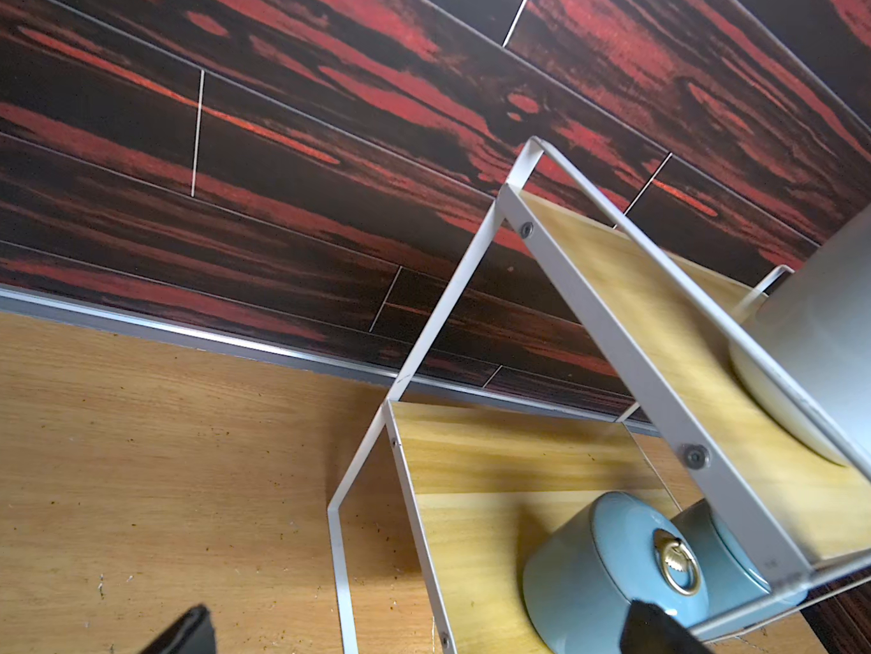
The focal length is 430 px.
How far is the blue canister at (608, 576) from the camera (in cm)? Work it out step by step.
Real size ≈ 9.7 cm
Edges: (527, 611), (687, 543)
Apparent size = √((687 − 527)² + (611 − 543)²) = 174 px
Distance = focal length × real size ÷ apparent size = 430 × 9.7 ÷ 174 = 24.0 cm
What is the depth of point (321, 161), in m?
0.40
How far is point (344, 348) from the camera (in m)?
0.58
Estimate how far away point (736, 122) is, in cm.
44.2
